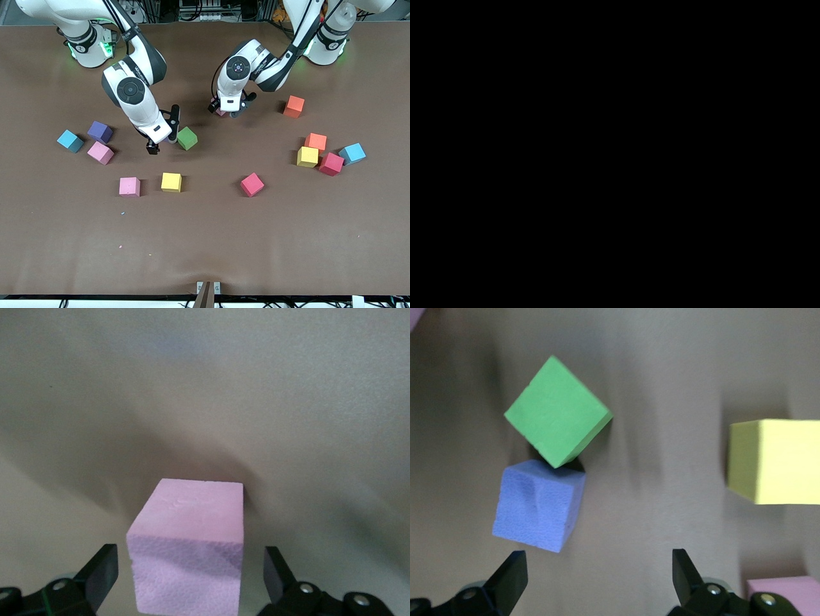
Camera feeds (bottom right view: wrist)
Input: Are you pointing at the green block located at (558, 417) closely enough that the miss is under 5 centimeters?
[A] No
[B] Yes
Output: [A] No
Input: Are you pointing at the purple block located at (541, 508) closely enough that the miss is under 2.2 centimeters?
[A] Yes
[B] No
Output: [B] No
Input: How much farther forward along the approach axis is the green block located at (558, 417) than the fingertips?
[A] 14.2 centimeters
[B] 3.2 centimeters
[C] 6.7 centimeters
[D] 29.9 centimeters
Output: [B] 3.2 centimeters
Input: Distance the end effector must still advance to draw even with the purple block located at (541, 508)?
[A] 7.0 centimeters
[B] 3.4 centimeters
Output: [B] 3.4 centimeters
